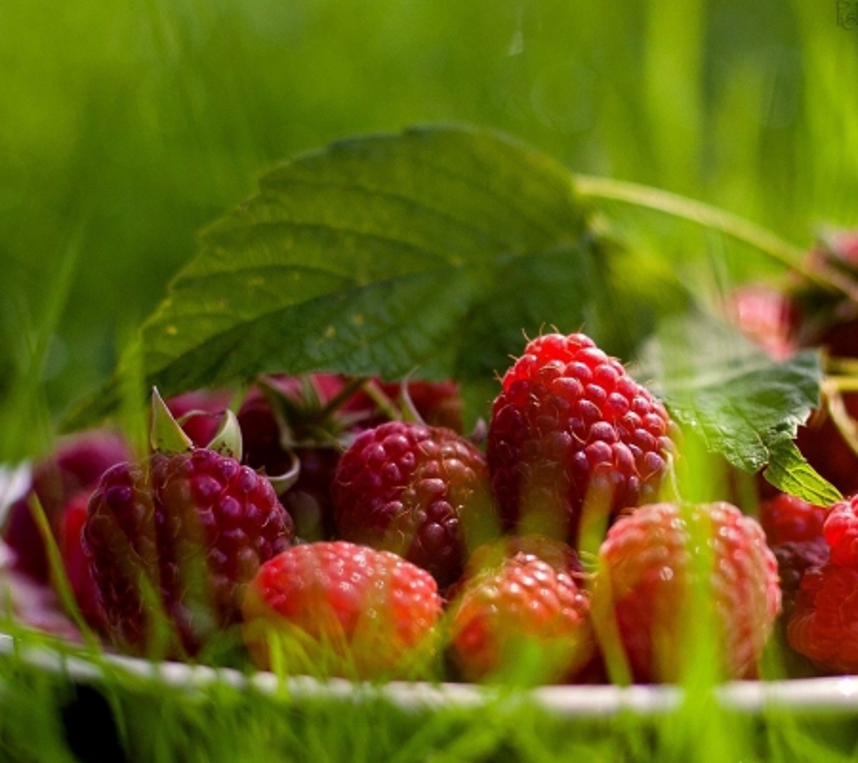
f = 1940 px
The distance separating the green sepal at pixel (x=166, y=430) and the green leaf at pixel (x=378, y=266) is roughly 0.042m.
